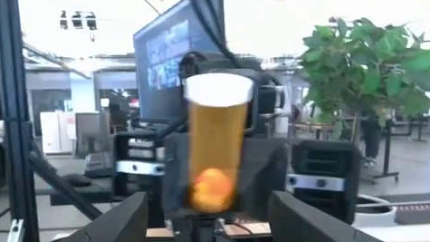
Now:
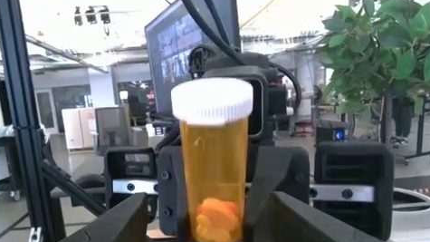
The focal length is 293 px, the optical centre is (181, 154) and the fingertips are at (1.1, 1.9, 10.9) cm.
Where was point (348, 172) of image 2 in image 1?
[322, 166]
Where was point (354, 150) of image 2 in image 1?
[327, 146]
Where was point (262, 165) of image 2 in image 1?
[251, 154]
